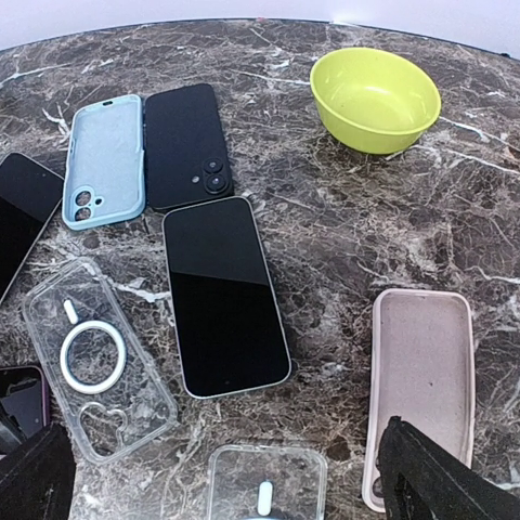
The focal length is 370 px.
With respect to the TCP, which is closer, the black phone seen at (230,335) or the lime green bowl seen at (377,102)? The black phone
I'm teleoperating. How do I nudge the gripper in its own frame to get to the phone case seen at (104,167)? No need to be exact. Left by 114 mm, up by 26 mm, forward by 267 mm
